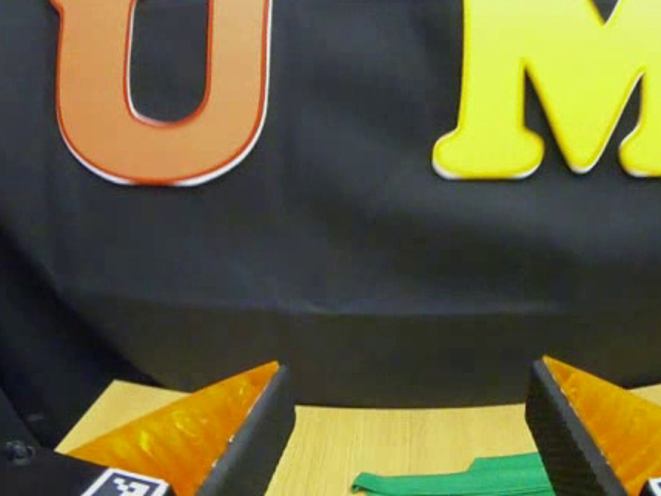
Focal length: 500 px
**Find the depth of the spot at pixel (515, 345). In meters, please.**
0.526m

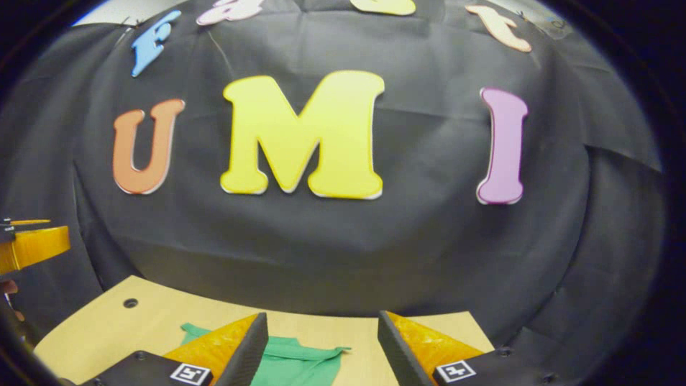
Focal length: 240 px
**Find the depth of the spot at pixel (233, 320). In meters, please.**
0.430m

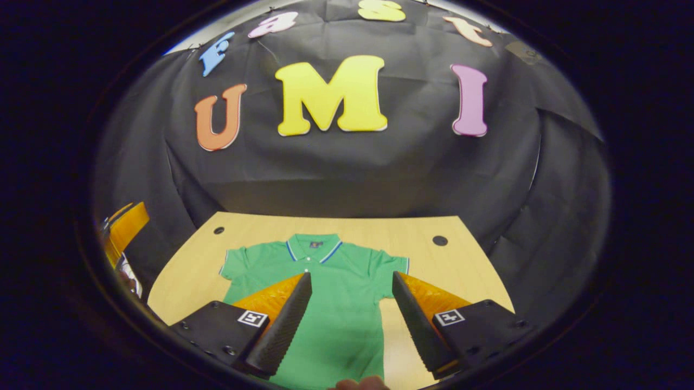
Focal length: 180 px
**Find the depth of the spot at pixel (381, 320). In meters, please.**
0.266m

